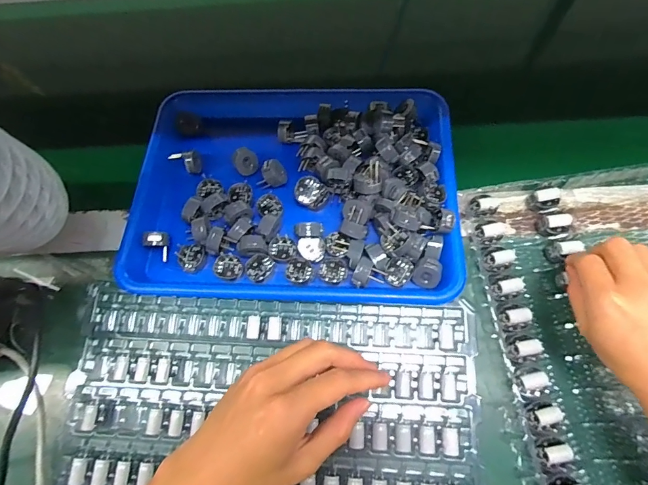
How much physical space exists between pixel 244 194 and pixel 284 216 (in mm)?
48

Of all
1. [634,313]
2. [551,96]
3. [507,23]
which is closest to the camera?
[634,313]

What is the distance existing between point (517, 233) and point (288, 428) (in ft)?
0.994

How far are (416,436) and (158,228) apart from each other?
318 millimetres

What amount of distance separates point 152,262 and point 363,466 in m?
0.279

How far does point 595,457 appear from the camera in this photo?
32.0cm

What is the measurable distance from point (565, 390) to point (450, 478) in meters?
0.131

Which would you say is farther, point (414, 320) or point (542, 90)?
point (542, 90)

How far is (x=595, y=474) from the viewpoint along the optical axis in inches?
12.49

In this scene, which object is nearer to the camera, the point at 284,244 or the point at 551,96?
the point at 284,244

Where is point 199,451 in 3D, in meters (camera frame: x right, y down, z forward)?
(-0.080, 0.134, 0.240)

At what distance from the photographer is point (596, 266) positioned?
0.298 m

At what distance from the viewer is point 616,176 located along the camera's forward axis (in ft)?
1.255

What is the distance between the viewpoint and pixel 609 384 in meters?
0.331

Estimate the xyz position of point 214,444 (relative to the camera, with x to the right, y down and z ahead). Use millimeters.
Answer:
(-69, 127, 235)

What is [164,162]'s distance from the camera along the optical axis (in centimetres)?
40.7

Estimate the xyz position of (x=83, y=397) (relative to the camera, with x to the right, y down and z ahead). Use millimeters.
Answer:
(-221, 143, 344)

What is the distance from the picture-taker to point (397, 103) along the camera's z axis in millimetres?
429

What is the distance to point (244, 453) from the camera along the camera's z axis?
22.3cm

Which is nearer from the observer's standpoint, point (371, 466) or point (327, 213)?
point (371, 466)

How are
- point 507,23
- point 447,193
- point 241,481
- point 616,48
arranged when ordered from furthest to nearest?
1. point 616,48
2. point 507,23
3. point 447,193
4. point 241,481

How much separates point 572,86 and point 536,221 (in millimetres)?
647

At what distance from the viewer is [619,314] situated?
10.63 inches
